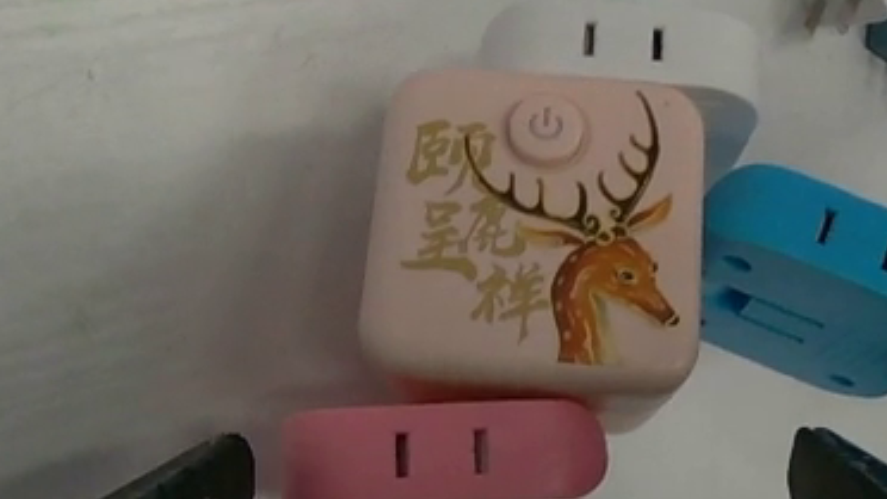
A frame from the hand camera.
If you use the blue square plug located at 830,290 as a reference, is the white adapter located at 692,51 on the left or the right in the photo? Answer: left
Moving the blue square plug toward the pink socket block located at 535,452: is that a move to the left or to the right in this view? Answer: left
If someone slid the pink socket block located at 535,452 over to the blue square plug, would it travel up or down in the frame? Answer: up
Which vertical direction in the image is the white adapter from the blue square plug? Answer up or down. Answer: up
